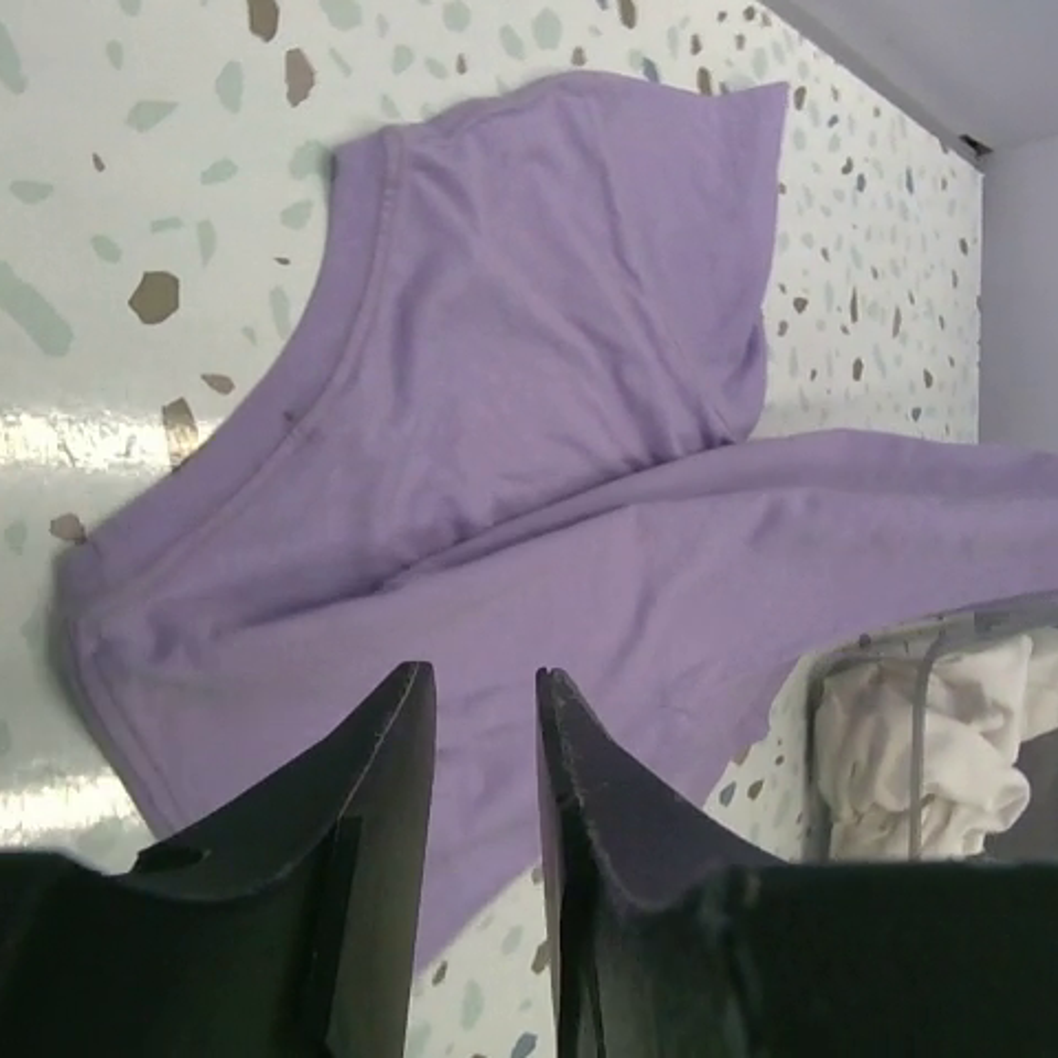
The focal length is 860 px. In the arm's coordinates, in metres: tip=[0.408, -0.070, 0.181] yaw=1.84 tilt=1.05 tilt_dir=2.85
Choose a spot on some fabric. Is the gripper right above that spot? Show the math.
Fabric: at (483, 474)
Spot straight below the gripper: (132, 606)
Offset right in the picture: about 0.148 m
Offset up in the picture: about 0.047 m
Picture right, in the arm's axes = (cos(yaw), sin(yaw)) = (cos(1.84), sin(1.84)) = (-0.266, 0.964)
Picture up, in the arm's axes = (-sin(yaw), cos(yaw)) = (-0.964, -0.266)
Move = offset right * picture right + offset up * picture up = 0.148 * (-0.266, 0.964) + 0.047 * (-0.964, -0.266) = (-0.085, 0.130) m
Goal = tip + move = (0.408, -0.070) + (-0.085, 0.130) = (0.323, 0.060) m
Distance to move = sqrt((-0.085)^2 + 0.130^2) = 0.155 m
Lined up (within 0.02 m)? 0.155 >= 0.02, so no
